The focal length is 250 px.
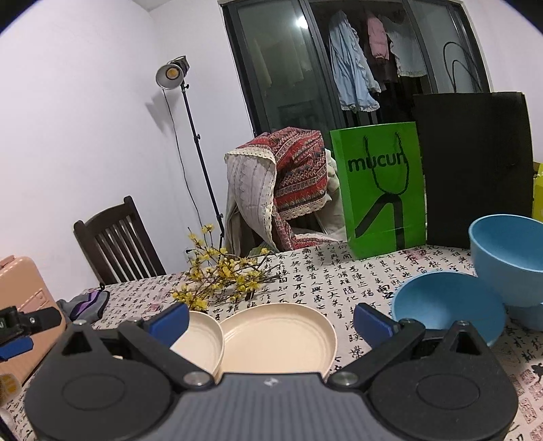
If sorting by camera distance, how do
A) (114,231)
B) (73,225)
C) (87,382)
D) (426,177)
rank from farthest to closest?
(114,231), (73,225), (426,177), (87,382)

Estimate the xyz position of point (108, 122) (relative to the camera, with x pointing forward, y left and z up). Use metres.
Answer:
(0.969, 0.838, 0.616)

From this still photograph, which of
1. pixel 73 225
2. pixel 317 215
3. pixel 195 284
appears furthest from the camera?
pixel 317 215

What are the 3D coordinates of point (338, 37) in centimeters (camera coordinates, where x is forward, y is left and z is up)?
(186.2, -66.8, 210.9)

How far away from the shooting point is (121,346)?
0.075 metres

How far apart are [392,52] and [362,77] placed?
645mm

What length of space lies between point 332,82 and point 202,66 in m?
1.003

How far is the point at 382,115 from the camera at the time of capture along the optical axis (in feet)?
8.227

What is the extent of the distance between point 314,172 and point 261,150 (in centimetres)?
23.4

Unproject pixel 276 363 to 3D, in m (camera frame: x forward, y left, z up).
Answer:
(0.318, -0.005, -0.163)

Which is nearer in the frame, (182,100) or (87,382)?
(87,382)

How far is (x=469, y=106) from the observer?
12.33 inches

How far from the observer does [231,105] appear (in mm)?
1630

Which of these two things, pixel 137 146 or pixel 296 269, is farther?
pixel 137 146

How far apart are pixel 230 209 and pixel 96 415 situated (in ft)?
3.879

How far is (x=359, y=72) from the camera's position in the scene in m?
1.958

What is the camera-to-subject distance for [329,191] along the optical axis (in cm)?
109.2

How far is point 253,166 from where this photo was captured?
0.982m

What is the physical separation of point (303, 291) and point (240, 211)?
2.266 feet

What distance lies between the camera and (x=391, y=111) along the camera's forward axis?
249.2cm

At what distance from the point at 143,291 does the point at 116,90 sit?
3.921 ft

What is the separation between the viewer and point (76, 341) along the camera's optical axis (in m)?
0.065

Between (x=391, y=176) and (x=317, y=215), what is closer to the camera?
(x=391, y=176)
